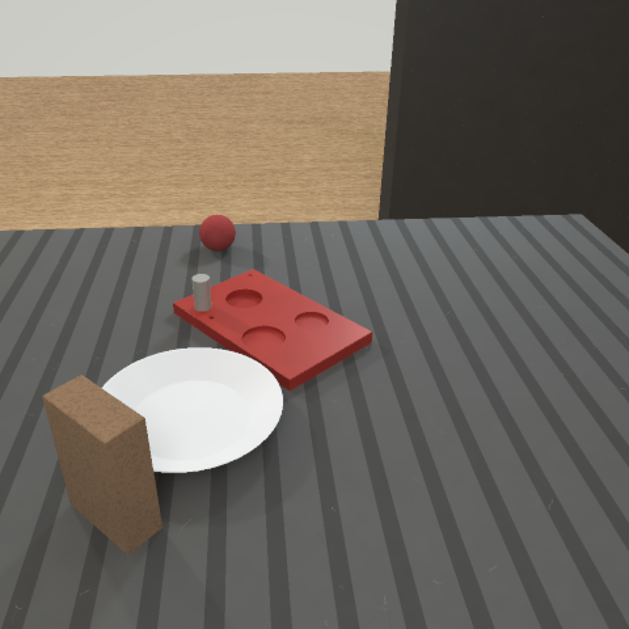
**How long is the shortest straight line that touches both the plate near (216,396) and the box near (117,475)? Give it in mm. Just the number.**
8

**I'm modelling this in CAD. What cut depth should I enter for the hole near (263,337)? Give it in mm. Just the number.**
4

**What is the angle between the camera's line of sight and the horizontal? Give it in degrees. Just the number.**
32

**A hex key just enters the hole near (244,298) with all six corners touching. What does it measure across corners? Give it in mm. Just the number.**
37

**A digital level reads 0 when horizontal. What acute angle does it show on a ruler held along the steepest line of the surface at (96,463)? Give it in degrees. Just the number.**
90

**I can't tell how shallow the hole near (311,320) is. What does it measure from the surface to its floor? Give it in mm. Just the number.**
4

